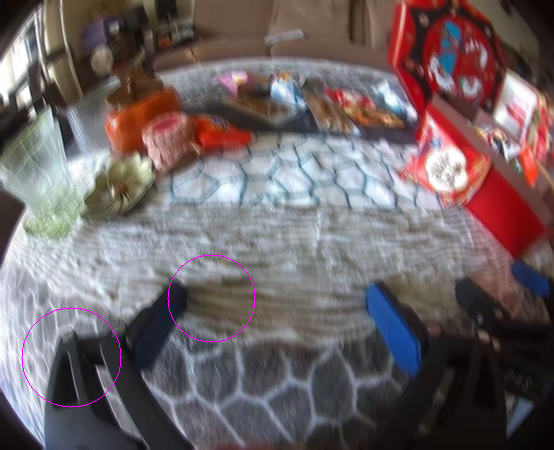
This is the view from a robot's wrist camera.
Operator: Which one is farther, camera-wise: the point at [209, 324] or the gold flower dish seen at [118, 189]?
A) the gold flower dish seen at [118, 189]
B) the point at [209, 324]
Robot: A) the gold flower dish seen at [118, 189]
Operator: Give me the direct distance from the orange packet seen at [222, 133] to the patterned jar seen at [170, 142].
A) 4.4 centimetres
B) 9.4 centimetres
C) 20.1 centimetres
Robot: A) 4.4 centimetres
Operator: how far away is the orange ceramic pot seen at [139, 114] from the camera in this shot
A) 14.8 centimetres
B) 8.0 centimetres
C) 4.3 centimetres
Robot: A) 14.8 centimetres
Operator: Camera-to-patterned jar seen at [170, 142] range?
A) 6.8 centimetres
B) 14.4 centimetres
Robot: B) 14.4 centimetres
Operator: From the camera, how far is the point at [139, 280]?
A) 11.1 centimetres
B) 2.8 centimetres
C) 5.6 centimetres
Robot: A) 11.1 centimetres
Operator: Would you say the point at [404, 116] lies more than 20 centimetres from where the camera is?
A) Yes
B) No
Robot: A) Yes
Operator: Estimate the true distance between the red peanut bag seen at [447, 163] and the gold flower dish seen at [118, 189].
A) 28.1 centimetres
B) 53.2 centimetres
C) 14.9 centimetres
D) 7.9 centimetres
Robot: A) 28.1 centimetres
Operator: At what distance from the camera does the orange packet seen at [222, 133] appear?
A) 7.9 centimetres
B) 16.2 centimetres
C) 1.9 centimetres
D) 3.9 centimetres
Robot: B) 16.2 centimetres
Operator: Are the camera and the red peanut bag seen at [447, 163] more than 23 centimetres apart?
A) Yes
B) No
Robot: B) No
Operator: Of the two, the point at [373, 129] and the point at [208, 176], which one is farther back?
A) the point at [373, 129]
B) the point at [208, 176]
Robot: A) the point at [373, 129]
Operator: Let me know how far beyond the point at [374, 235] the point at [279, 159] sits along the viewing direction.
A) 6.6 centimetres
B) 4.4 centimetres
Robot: B) 4.4 centimetres
